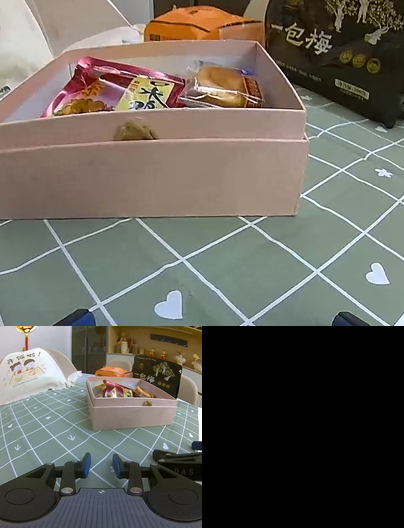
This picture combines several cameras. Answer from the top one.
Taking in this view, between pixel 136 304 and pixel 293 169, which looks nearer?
pixel 136 304

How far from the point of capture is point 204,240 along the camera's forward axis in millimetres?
194

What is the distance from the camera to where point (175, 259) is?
0.182 meters

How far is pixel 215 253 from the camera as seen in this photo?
0.608 feet

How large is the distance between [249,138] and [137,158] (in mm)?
60

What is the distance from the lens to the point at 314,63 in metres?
0.408

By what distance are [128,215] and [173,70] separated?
196 millimetres

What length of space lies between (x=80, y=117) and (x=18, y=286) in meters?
0.095

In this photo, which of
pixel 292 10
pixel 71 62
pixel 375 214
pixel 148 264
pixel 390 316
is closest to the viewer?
pixel 390 316

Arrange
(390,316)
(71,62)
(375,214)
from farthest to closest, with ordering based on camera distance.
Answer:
(71,62) → (375,214) → (390,316)

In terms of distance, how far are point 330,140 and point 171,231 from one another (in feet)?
0.570

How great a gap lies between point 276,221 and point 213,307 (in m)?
0.073

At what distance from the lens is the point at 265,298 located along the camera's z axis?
6.22 inches

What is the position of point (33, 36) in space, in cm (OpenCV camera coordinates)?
(-25.9, -20.7, 49.9)

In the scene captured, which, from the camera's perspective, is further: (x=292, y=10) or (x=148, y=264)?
(x=292, y=10)

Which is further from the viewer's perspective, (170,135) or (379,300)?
(170,135)

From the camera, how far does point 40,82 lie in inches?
11.37

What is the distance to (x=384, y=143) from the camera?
0.302m

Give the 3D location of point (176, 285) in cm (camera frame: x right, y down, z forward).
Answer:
(-1.3, 5.9, 16.6)

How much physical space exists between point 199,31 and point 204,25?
0.012 metres

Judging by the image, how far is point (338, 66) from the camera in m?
0.377

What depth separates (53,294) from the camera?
16.0cm

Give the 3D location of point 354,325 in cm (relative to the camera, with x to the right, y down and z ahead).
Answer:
(5.1, 5.2, 10.3)
